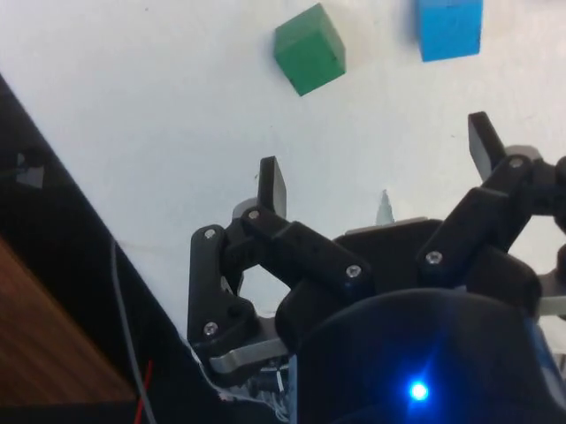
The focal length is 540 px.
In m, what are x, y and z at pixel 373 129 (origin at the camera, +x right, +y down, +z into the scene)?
(0.097, -0.101, 0.587)

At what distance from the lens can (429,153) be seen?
608 millimetres

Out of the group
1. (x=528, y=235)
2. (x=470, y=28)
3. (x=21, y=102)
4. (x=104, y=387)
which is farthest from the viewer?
(x=104, y=387)

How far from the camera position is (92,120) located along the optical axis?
1.964 ft

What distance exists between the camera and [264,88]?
1.826ft

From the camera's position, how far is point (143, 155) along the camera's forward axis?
2.069ft

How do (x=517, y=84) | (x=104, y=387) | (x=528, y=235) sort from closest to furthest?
(x=517, y=84) → (x=528, y=235) → (x=104, y=387)

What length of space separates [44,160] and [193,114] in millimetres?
1230

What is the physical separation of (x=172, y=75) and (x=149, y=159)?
0.121m

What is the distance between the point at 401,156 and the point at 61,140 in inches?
15.31

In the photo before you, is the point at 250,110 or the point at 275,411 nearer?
the point at 250,110

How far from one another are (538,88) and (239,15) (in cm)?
30.3

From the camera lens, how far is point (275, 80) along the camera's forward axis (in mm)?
550

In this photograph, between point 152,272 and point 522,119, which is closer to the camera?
point 522,119

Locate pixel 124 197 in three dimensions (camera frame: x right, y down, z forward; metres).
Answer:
(-0.203, -0.031, 0.682)

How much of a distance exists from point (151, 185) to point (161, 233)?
8.8cm

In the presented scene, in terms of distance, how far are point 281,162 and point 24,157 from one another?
1267mm

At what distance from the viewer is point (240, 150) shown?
618 millimetres

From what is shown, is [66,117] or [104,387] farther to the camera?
[104,387]

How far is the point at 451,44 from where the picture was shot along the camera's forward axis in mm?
460

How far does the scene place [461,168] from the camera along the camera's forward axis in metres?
0.623

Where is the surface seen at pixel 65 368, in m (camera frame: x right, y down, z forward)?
(-0.440, 0.295, 1.084)

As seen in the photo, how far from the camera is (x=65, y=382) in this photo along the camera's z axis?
1.127 m
